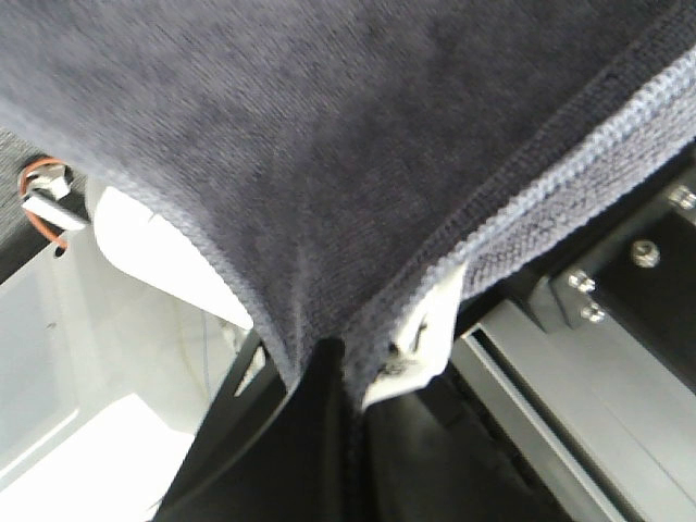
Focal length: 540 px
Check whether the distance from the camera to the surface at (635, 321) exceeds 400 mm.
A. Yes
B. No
B
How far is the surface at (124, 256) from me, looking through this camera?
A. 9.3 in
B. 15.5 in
B
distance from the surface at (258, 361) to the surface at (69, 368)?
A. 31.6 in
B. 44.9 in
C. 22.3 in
C
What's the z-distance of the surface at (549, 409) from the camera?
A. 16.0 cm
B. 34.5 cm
B
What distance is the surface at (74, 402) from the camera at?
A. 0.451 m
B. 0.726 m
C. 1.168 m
B
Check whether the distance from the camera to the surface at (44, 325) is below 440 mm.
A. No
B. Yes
A
